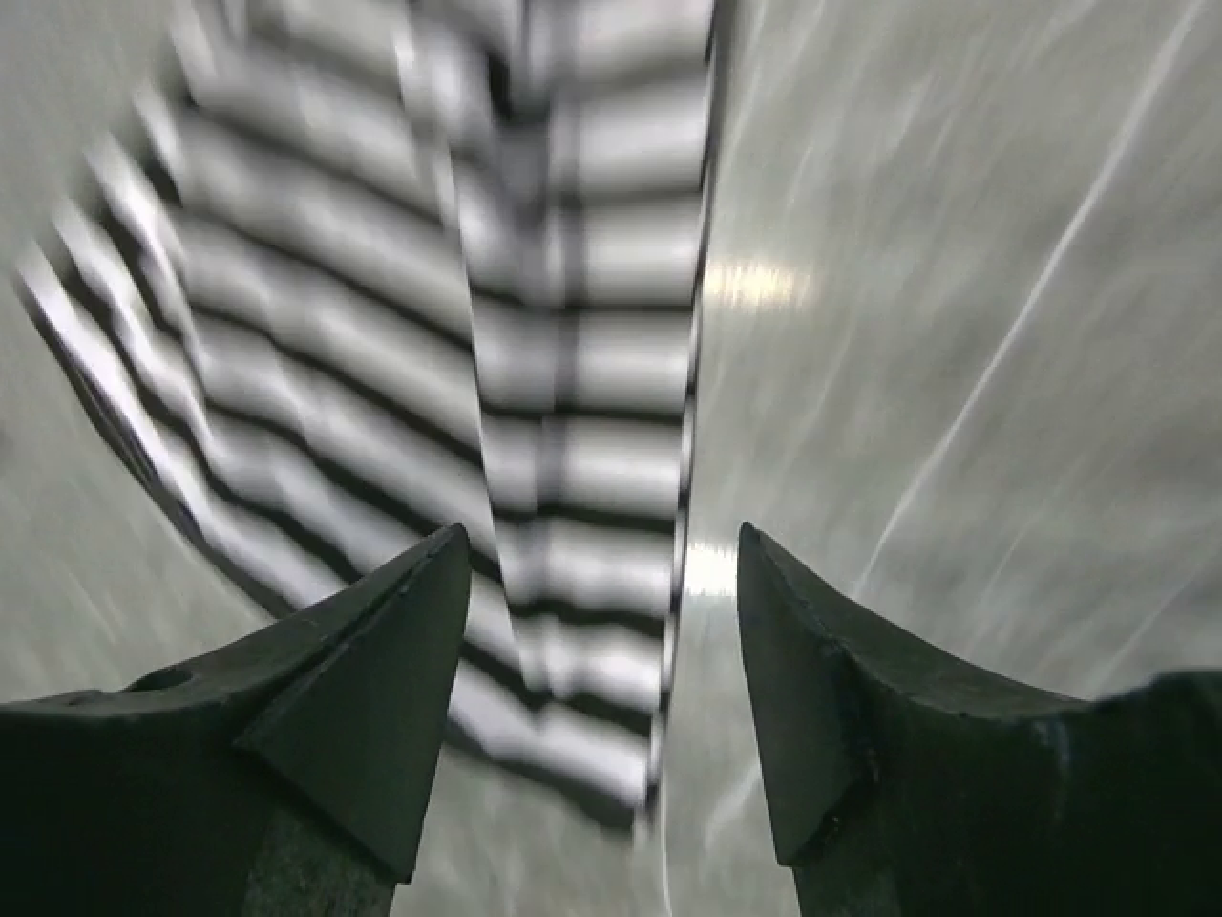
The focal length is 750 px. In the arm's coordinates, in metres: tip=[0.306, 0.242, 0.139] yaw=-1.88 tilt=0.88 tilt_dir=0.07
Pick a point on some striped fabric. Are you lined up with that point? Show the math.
Striped fabric: at (367, 295)
Going straight down, the gripper lands at: (761, 482)
Error right in the picture ≈ -0.174 m
Error up in the picture ≈ 0.075 m
Picture right, in the arm's axes = (cos(yaw), sin(yaw)) = (cos(-1.88), sin(-1.88)) = (-0.304, -0.953)
Picture up, in the arm's axes = (-sin(yaw), cos(yaw)) = (0.953, -0.304)
Move = error right * picture right + error up * picture up = -0.174 * (-0.304, -0.953) + 0.075 * (0.953, -0.304) = (0.124, 0.143) m
New position = tip + move = (0.306, 0.242) + (0.124, 0.143) = (0.430, 0.385) m
Length of the move = sqrt(0.124^2 + 0.143^2) = 0.189 m
Lined up (within 0.02 m)? 0.189 >= 0.02, so no
